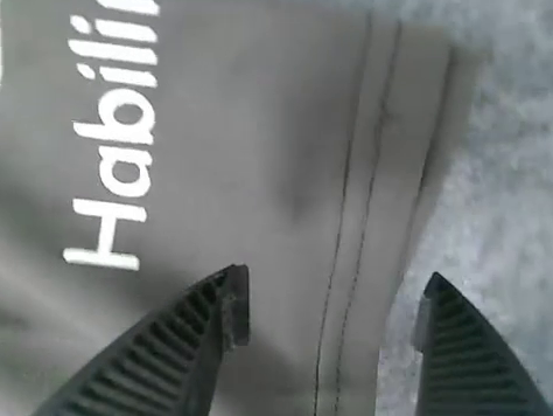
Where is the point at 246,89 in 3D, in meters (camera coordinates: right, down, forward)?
(-0.008, -0.030, 0.133)

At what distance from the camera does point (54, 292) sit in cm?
15.4

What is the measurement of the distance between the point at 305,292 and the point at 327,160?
4.5 cm

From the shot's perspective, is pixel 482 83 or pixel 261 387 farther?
pixel 261 387

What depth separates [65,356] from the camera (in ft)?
0.549

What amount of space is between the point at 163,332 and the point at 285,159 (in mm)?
57

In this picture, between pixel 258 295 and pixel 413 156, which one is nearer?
pixel 413 156

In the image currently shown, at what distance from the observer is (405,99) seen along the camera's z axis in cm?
13.3

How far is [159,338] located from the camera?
0.104 m

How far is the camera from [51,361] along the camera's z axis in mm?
168

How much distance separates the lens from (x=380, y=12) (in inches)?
4.84

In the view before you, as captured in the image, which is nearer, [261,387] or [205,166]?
[205,166]

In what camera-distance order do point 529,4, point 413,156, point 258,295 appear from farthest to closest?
point 258,295 > point 413,156 > point 529,4

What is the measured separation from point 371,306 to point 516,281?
0.044m

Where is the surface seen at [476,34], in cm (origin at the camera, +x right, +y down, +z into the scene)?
(4.8, -4.1, 12.4)

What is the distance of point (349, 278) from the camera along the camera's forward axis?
0.161 m

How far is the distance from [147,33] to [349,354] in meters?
0.117

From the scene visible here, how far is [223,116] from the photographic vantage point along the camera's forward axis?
13.7cm

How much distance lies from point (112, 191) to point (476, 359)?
0.324 ft

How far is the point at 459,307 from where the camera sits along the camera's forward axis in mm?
111

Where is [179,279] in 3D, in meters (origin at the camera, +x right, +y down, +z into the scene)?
(-0.028, 0.021, 0.153)

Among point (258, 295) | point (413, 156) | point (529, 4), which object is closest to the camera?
point (529, 4)
